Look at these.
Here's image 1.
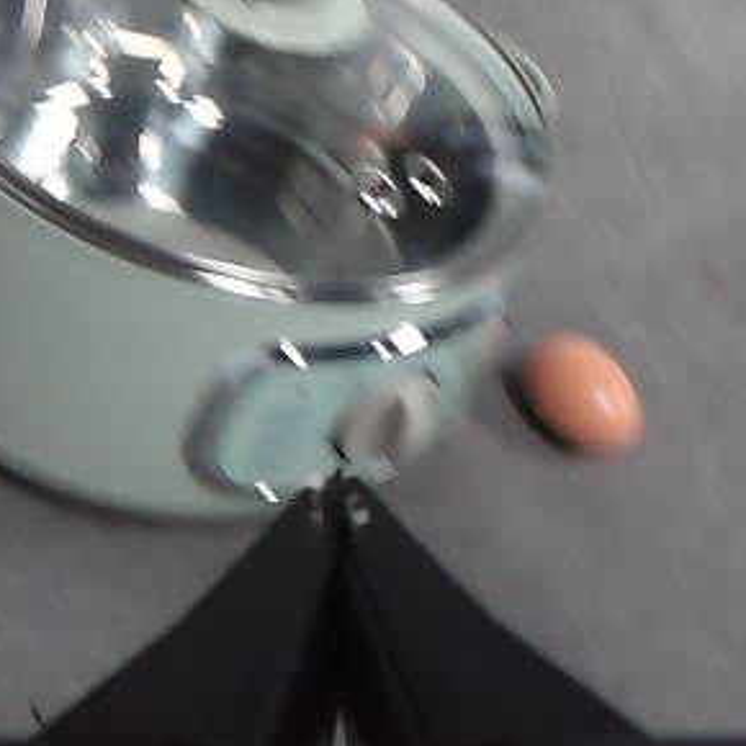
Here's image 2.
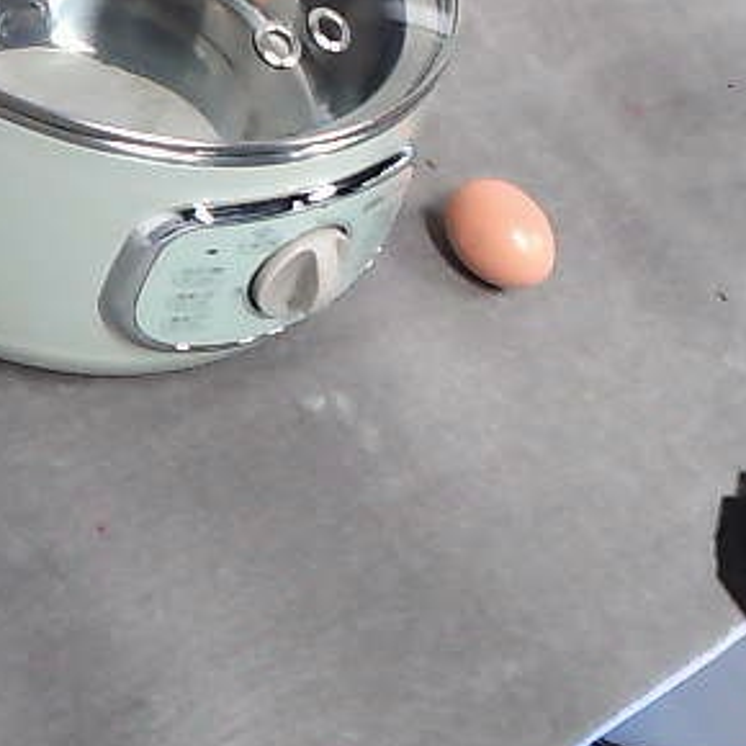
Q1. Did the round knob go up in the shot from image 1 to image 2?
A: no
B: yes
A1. B

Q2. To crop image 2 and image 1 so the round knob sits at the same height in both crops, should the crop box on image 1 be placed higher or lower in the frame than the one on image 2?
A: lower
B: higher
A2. A

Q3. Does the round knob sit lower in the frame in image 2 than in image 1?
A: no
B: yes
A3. A

